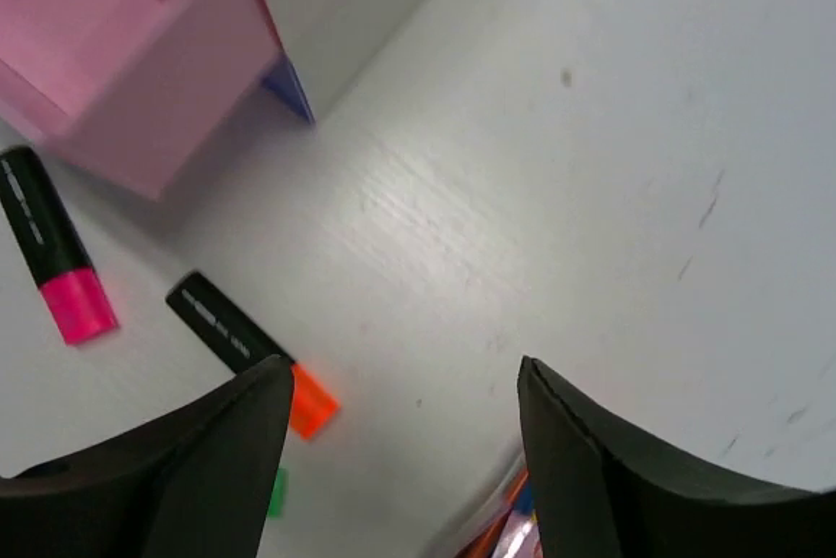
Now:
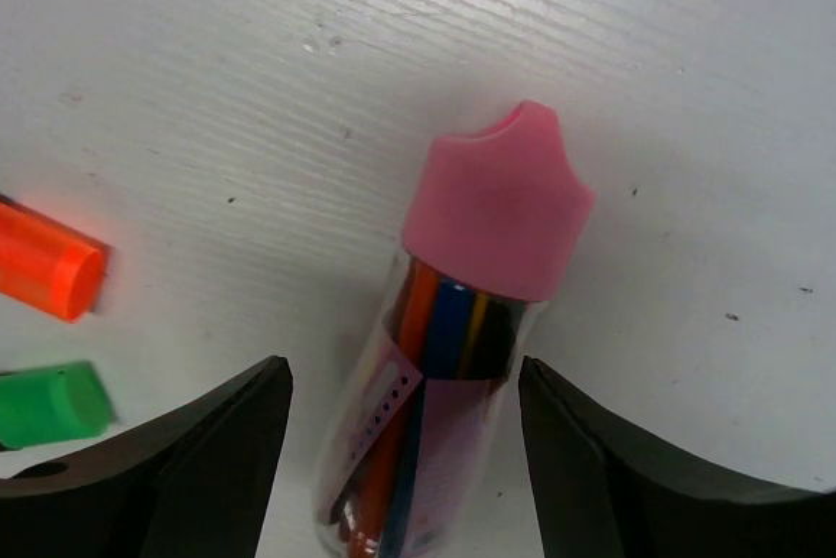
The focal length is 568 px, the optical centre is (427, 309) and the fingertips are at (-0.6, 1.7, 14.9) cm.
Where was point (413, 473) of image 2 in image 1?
out of view
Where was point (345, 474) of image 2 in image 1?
out of view
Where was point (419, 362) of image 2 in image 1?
[512, 502]
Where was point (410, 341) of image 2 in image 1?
[510, 492]
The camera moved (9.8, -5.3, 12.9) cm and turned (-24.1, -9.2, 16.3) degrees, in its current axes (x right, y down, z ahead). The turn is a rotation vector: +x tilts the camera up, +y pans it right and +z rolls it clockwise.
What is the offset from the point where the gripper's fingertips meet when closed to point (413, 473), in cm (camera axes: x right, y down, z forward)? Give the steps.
Same point in image 1: out of view, so can't triangulate
Depth ≈ 14.8 cm
Right of the camera = (x - centre x) · depth / focal length = (413 - 427) · 14.8 / 568 = -0.4 cm
Down from the camera = (y - centre y) · depth / focal length = (473 - 309) · 14.8 / 568 = 4.3 cm
From the fingertips = (right, down, depth) - fingertips = (-0.4, 4.3, 14.8) - (-0.6, 1.7, 14.9) = (0.2, 2.6, -0.1) cm
Between the fingers? maybe
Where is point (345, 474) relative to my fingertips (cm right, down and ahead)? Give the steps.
Same point in image 1: out of view, so can't triangulate
Depth ≈ 15.6 cm
Right of the camera = (x - centre x) · depth / focal length = (345 - 427) · 15.6 / 568 = -2.3 cm
Down from the camera = (y - centre y) · depth / focal length = (474 - 309) · 15.6 / 568 = 4.5 cm
From the fingertips = (right, down, depth) - fingertips = (-2.3, 4.5, 15.6) - (-0.6, 1.7, 14.9) = (-1.7, 2.8, 0.7) cm
Between the fingers? no
